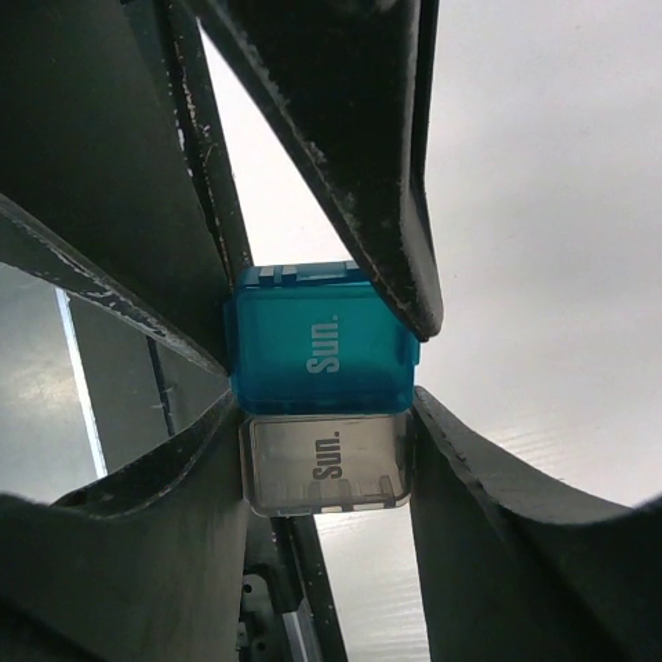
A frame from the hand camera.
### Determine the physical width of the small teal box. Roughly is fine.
Looks like 4 centimetres.

